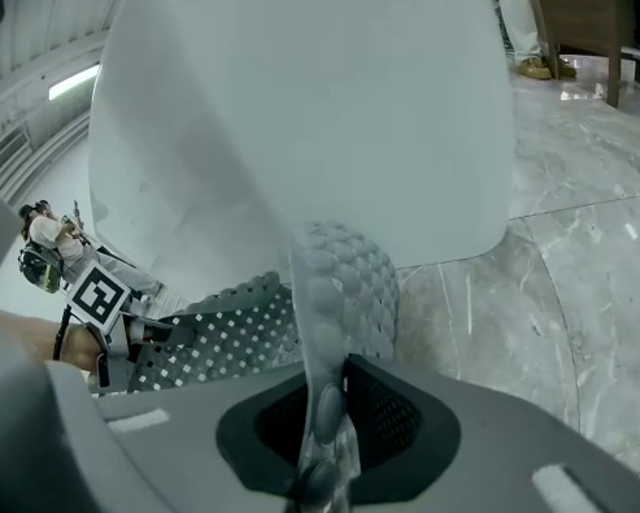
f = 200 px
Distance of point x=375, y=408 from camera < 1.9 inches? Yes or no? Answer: no
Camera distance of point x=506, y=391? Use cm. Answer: around 14.6 centimeters
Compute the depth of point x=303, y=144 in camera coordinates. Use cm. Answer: around 21.5 centimeters
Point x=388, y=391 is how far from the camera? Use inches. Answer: around 2.7 inches
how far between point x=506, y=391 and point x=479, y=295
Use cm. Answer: around 14.3 centimeters
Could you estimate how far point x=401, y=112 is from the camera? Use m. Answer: around 0.159 meters
